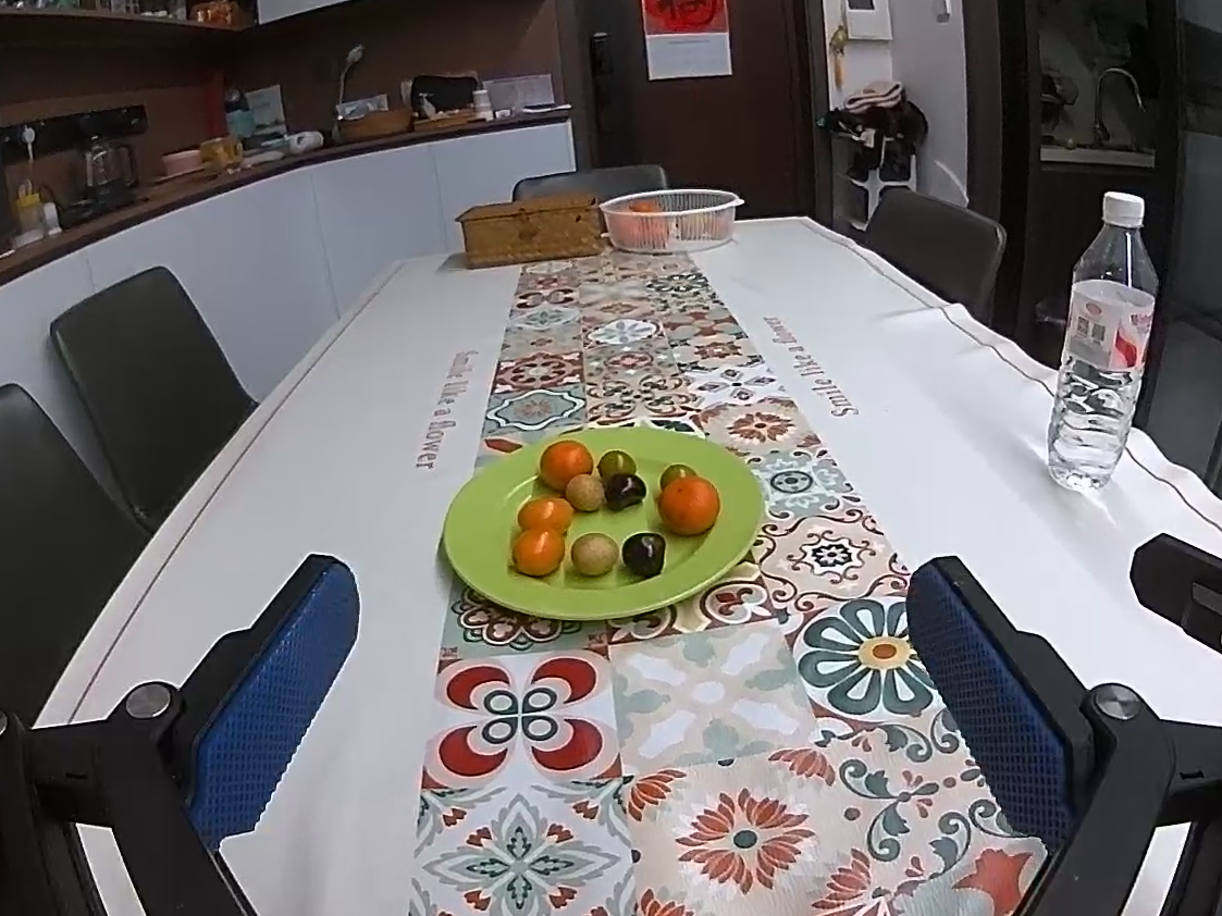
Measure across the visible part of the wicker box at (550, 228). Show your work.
True size ≈ 25.3 cm
Opposite edges: (463, 239), (599, 222)
Size in the image = sqrt((599 - 463)^2 + (239 - 222)^2) = 137 px
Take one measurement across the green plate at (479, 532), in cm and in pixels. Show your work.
True size ≈ 21.7 cm
Opposite edges: (442, 538), (764, 509)
Size in the image = sqrt((764 - 442)^2 + (538 - 509)^2) = 323 px
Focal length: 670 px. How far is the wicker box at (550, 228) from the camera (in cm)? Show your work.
Distance = focal length * true size / size in the image = 670 * 25.3 / 137 = 123.7 cm
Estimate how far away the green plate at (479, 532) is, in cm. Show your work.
Distance = focal length * true size / size in the image = 670 * 21.7 / 323 = 45.0 cm
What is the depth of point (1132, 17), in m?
2.11
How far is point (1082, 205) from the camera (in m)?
1.93
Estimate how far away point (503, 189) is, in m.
2.08
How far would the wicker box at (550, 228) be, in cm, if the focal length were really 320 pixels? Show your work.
Distance = focal length * true size / size in the image = 320 * 25.3 / 137 = 59.1 cm
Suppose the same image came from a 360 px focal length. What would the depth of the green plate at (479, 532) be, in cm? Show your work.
Distance = focal length * true size / size in the image = 360 * 21.7 / 323 = 24.2 cm
